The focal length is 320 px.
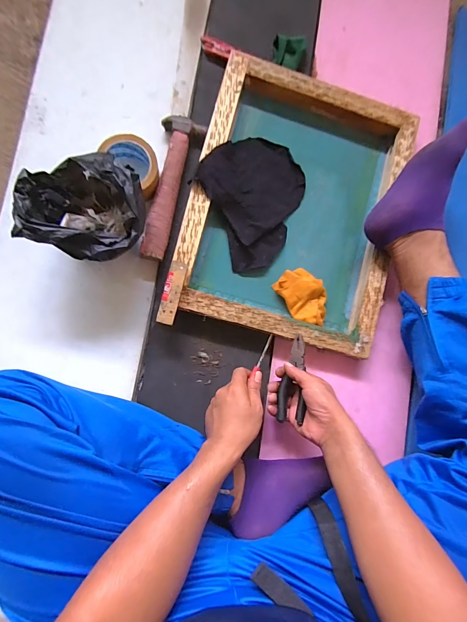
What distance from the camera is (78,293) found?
1.805ft

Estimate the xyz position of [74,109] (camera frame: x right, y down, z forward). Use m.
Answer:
(-0.274, -0.345, 0.580)

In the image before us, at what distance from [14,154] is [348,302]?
64.3cm

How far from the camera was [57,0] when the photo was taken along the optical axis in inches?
23.08

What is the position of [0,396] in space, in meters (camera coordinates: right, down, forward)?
(-0.279, 0.103, 0.380)

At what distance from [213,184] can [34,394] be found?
41.8cm

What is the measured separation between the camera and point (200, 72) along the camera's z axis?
2.003 ft

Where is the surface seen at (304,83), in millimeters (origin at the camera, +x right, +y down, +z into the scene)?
(126, -405, 599)

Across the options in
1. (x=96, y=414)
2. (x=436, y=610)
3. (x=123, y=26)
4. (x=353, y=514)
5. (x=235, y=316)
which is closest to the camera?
(x=436, y=610)

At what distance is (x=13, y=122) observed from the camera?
1.891 ft

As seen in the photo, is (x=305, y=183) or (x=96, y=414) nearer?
(x=96, y=414)

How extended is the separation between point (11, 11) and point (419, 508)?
1.01 meters

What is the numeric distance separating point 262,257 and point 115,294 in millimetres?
267

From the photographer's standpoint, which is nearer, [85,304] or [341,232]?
[85,304]

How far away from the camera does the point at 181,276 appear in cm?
52.6

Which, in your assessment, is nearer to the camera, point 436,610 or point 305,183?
point 436,610

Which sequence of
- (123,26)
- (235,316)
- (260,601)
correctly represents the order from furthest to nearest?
(123,26), (235,316), (260,601)

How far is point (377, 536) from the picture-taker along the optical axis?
351 millimetres

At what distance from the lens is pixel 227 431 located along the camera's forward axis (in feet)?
1.47

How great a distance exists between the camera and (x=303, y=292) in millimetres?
571

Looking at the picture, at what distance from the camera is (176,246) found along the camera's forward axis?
54.5cm

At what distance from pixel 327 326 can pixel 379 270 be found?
0.14 metres

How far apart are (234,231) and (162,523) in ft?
1.49
